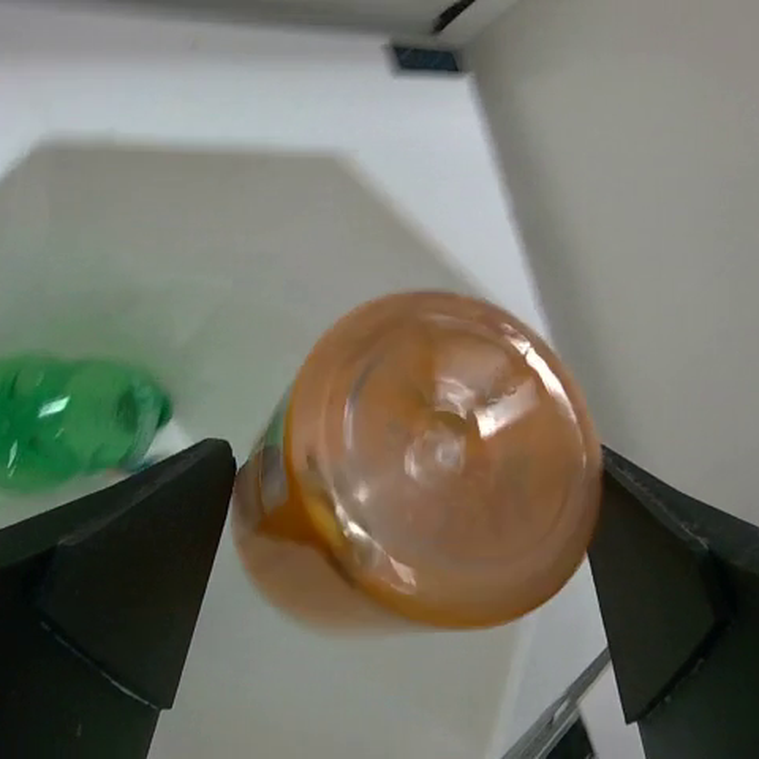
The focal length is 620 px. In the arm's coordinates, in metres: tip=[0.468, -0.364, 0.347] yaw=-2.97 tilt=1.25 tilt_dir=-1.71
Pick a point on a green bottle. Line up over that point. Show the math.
Green bottle: at (43, 419)
Spot straight below the gripper: (400, 455)
Offset right in the image: about -0.045 m
Offset up in the image: about 0.029 m
Image right, in the arm's axes = (cos(yaw), sin(yaw)) = (cos(-2.97), sin(-2.97)) = (-0.985, -0.171)
Image up, in the arm's axes = (-sin(yaw), cos(yaw)) = (0.171, -0.985)
Move = offset right * image right + offset up * image up = -0.045 * (-0.985, -0.171) + 0.029 * (0.171, -0.985) = (0.049, -0.021) m
Target = tip + move = (0.468, -0.364) + (0.049, -0.021) = (0.517, -0.385) m
Length of the move = sqrt(0.049^2 + (-0.021)^2) = 0.053 m
Lined up before moving (within 0.02 m)? 0.053 >= 0.02, so no
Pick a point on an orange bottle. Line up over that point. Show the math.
Orange bottle: at (419, 483)
Spot straight below the gripper: (400, 455)
Offset right in the image: about -0.024 m, after correcting for the viewing angle (in raw pixels, the point is right of the landing spot)
Offset up in the image: about -0.010 m
Image right, in the arm's axes = (cos(yaw), sin(yaw)) = (cos(-2.97), sin(-2.97)) = (-0.985, -0.171)
Image up, in the arm's axes = (-sin(yaw), cos(yaw)) = (0.171, -0.985)
Move = offset right * image right + offset up * image up = -0.024 * (-0.985, -0.171) + (-0.010) * (0.171, -0.985) = (0.022, 0.014) m
Target = tip + move = (0.468, -0.364) + (0.022, 0.014) = (0.490, -0.350) m
Length of the move = sqrt(0.022^2 + 0.014^2) = 0.026 m
Lined up before moving (within 0.02 m)? 0.026 >= 0.02, so no
